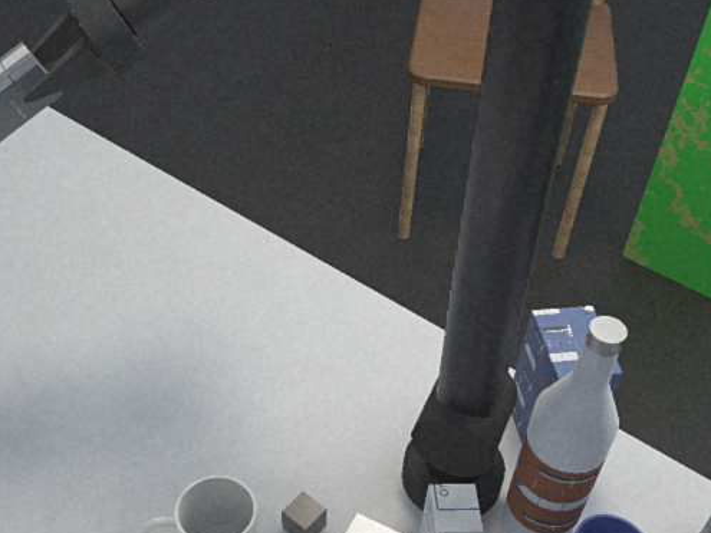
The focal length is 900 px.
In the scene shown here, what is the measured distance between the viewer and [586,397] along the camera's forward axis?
767mm

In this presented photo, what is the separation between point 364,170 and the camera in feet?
7.965

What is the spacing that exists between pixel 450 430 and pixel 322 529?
187 mm

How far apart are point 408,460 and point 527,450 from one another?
15.8 cm

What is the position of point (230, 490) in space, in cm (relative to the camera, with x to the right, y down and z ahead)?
(-12.3, 22.0, 86.9)

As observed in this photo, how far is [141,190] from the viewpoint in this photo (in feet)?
4.305

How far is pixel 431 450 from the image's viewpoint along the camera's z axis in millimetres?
877

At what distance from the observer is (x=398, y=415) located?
40.71 inches

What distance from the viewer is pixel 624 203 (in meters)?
2.373

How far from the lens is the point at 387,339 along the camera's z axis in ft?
3.675

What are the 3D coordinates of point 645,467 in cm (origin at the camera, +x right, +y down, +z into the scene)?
(32.4, 22.4, 99.8)

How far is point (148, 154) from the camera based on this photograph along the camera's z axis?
2.438m

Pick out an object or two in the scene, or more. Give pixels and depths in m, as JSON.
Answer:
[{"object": "bottle", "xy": [565, 446], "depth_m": 0.787}, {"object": "cube", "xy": [303, 519], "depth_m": 0.892}]
